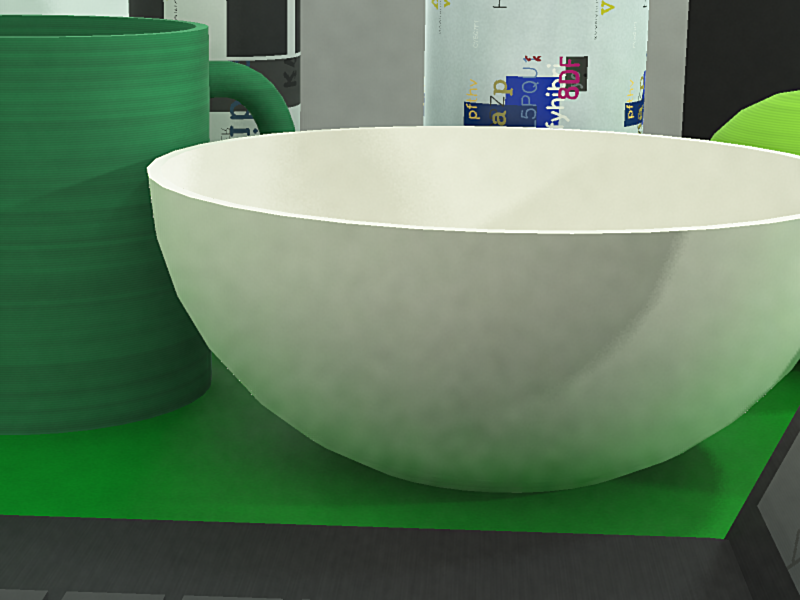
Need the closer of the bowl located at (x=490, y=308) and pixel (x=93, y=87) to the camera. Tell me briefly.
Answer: It's the bowl located at (x=490, y=308).
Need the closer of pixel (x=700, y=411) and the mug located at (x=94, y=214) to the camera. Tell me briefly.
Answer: It's pixel (x=700, y=411).
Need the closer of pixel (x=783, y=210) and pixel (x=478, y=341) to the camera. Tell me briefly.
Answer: It's pixel (x=478, y=341).
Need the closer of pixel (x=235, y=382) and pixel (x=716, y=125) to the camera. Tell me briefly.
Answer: It's pixel (x=235, y=382).
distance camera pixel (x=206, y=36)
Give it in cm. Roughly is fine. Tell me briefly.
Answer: Depth: 41 centimeters.
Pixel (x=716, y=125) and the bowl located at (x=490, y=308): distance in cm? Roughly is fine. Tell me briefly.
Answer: That's roughly 66 centimeters.
